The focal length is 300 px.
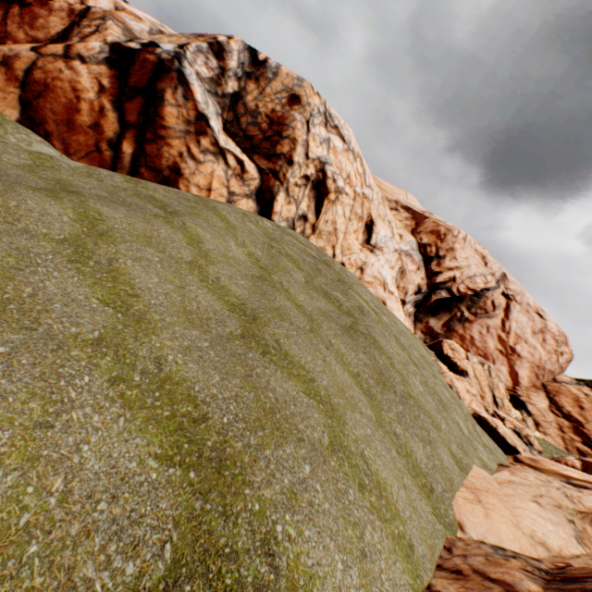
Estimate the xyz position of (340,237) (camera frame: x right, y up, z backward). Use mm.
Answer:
(3950, 5172, -26062)

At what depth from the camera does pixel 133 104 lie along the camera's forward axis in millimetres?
18297

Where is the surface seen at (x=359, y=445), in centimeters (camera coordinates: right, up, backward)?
(129, -303, -601)

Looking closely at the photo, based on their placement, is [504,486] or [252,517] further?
[504,486]

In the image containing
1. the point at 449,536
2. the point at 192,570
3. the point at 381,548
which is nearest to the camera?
the point at 192,570

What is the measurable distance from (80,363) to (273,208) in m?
18.1

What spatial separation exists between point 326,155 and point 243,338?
1981cm

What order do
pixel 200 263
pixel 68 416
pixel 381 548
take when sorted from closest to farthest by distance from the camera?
pixel 68 416 → pixel 381 548 → pixel 200 263

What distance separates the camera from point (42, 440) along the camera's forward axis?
3033mm

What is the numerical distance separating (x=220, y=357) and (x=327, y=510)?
3.16 m

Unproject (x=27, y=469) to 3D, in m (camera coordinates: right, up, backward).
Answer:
(-2.55, -1.64, -2.81)

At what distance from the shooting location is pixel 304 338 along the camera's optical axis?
8742 millimetres

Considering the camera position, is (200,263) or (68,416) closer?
(68,416)

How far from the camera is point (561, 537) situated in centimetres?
789

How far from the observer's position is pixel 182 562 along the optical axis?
9.34 feet

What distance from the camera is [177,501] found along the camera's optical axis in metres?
3.28

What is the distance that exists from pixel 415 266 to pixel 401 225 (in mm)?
6086

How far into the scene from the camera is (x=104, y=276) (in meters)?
5.98

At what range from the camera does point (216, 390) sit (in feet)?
16.2

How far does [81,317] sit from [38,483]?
259 cm

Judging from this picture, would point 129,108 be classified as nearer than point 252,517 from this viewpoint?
No

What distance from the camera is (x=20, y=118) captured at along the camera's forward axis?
17.8 metres

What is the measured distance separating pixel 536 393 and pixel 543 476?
97.8 feet
